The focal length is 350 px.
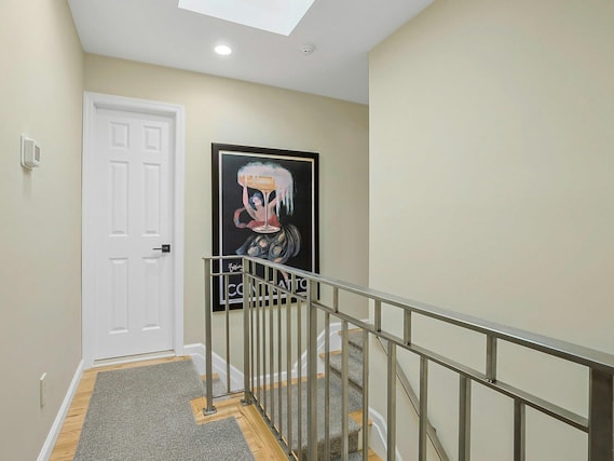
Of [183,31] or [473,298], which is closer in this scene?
[473,298]

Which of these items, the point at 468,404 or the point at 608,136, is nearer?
the point at 468,404

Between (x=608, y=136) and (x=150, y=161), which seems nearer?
(x=608, y=136)

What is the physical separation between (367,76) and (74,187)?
240 centimetres

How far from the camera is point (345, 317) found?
1.19 meters

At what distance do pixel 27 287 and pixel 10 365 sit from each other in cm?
31

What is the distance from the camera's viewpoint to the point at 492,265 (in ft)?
5.68

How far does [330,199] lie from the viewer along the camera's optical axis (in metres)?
3.51

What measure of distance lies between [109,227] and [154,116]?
0.97 metres

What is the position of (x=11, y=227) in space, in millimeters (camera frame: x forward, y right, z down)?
(1233, -1036, -12)

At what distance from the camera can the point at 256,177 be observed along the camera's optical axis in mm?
3127

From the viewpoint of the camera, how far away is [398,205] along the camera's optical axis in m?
2.35

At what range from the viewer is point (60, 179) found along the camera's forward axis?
194 cm

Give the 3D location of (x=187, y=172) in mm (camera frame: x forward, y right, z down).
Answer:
(2902, -985, -480)

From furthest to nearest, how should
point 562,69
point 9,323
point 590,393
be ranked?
point 562,69 > point 9,323 > point 590,393

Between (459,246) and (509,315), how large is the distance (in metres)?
0.43

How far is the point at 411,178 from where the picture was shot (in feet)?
7.35

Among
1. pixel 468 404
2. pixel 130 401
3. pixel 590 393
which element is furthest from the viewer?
pixel 130 401

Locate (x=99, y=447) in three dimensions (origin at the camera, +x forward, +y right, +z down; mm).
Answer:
(1717, -1010, 1057)

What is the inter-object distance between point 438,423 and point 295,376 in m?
1.55

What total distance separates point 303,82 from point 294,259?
1.60 meters

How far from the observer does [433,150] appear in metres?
2.07

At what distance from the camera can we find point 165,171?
2.91 metres
